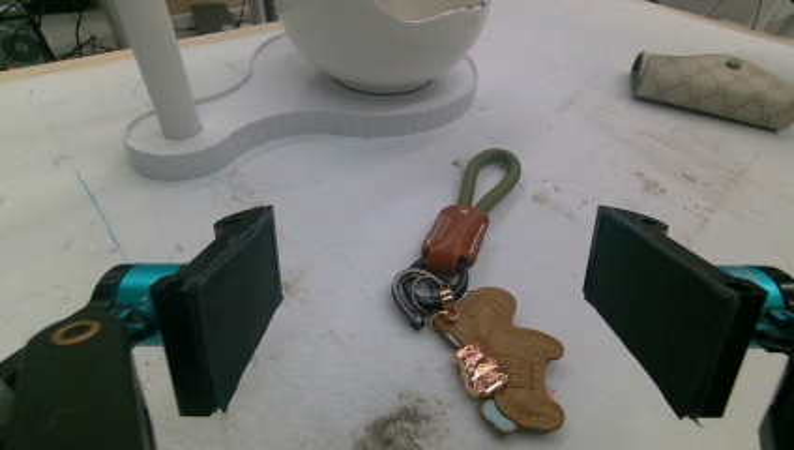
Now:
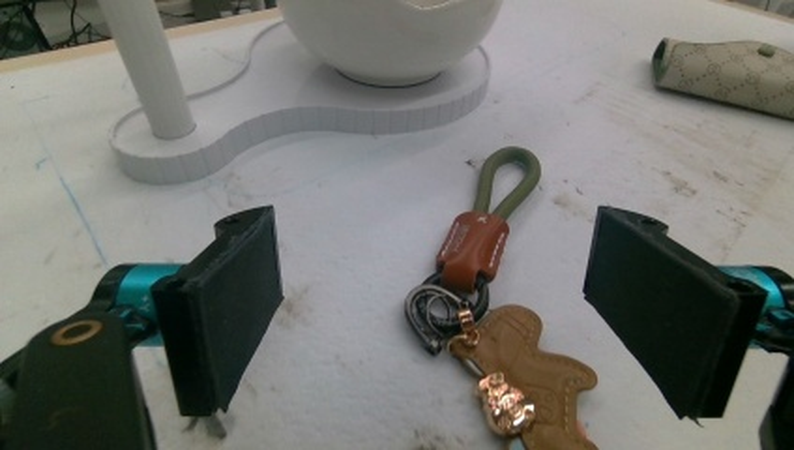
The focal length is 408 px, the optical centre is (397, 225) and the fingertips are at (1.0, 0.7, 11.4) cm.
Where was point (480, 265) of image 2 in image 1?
[461, 251]
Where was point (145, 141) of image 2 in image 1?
[156, 141]
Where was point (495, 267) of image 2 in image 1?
[475, 253]
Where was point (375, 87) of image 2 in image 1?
[369, 94]
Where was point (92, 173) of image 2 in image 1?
[107, 170]
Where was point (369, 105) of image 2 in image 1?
[364, 111]
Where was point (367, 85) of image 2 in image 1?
[363, 92]
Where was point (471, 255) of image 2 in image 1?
[453, 243]
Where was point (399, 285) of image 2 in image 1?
[388, 270]
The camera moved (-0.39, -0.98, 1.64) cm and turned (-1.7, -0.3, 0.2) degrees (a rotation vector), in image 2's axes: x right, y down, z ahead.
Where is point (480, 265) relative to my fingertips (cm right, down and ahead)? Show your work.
In image 1: (461, 251)
Lens distortion: small
Without the rotation = (461, 251) rotated by (1.7, 0.3, -0.2) degrees = (463, 239)
Shift in y = 239 − 265 = -26 px
Pixels from centre = 239 − 225 = 14 px
Depth = (focal length × move down − pixels from centre × move ahead) ÷ shift = (408 × (-0.98) − 14 × 1.64) ÷ (-26) = (-399.84 − 22.96) ÷ (-26) = -422.8 ÷ (-26) = 16.3 cm
Right of the camera = (x − centre x) × depth ÷ focal length = (480 − 397) × 16.3 ÷ 408 = 3.3 cm
Down from the camera = (y − centre y) × depth ÷ focal length = (265 − 225) × 16.3 ÷ 408 = 1.6 cm
Offset = (right, down, depth) − fingertips = (3.3, 1.6, 16.3) − (1.0, 0.7, 11.4) = (2.3, 0.9, 4.9) cm
Between the fingers? no
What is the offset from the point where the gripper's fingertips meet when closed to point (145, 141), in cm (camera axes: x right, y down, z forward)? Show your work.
In image 1: (156, 141)
Lens distortion: small
Without the rotation = (156, 141) rotated by (1.7, 0.3, -0.2) degrees = (157, 129)
Shift in x = 157 − 145 = 12 px
Pixels from centre = 157 − 397 = -240 px
Depth = (focal length × move right − pixels from centre × move ahead) ÷ shift = (408 × (-0.39) − (-240) × 1.64) ÷ 12 = (-159.12 − (-393.6)) ÷ 12 = 234.48 ÷ 12 = 19.5 cm
Right of the camera = (x − centre x) × depth ÷ focal length = (145 − 397) × 19.5 ÷ 408 = -12.0 cm
Down from the camera = (y − centre y) × depth ÷ focal length = (141 − 225) × 19.5 ÷ 408 = -4.0 cm
Offset = (right, down, depth) − fingertips = (-12.0, -4.0, 19.5) − (1.0, 0.7, 11.4) = (-13.0, -4.7, 8.1) cm
Between the fingers? no
